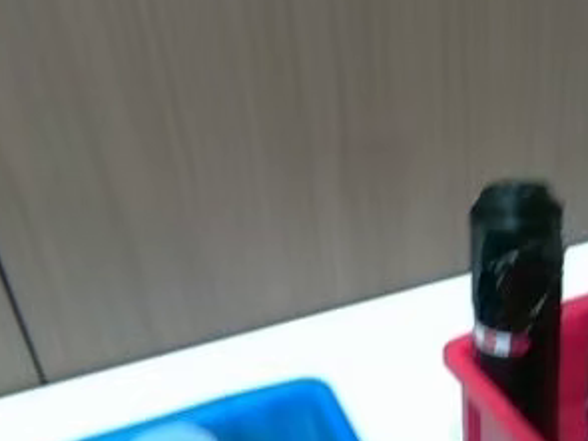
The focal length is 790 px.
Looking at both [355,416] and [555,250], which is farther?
[355,416]

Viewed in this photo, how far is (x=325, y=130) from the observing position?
51.8cm

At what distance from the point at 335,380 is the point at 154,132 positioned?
7.61 inches

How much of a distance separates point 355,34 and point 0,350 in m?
0.306

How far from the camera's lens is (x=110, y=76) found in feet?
1.523

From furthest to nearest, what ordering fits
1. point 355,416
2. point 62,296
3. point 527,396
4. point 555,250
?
point 62,296 → point 355,416 → point 527,396 → point 555,250

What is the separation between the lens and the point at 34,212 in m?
0.482

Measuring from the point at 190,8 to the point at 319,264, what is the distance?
19.6 cm

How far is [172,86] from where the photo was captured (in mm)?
478

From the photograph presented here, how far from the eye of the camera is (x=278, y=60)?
490 mm

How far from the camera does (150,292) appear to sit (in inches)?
20.75

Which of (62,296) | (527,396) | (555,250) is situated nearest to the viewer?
(555,250)

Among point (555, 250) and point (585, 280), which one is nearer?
point (555, 250)

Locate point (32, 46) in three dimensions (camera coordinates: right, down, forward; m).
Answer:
(-0.146, -0.096, 0.445)

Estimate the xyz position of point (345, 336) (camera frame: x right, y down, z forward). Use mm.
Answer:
(36, 81, 546)

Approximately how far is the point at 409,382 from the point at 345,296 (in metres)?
0.099

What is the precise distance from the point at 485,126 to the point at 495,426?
251 millimetres

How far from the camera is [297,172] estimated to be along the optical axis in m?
0.524

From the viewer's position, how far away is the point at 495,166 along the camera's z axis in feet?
1.858

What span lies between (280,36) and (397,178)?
0.429ft

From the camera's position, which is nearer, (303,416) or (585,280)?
(303,416)

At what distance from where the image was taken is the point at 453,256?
23.17 inches

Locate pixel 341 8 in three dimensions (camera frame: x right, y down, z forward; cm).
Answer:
(2.9, -12.8, 48.8)
